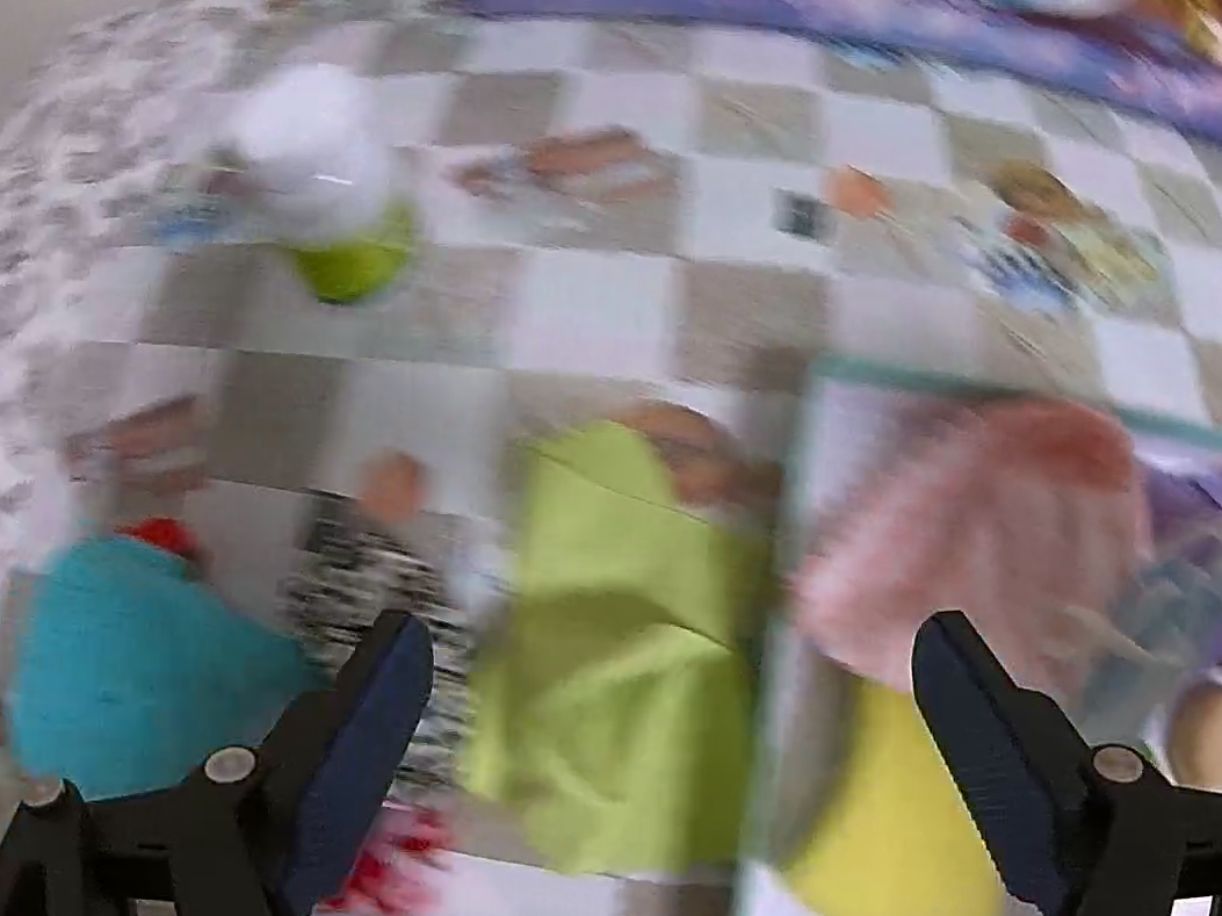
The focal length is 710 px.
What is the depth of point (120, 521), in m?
0.25
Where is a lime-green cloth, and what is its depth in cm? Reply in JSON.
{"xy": [615, 714], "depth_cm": 22.6}
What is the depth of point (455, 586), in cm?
24.4
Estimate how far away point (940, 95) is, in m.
0.35
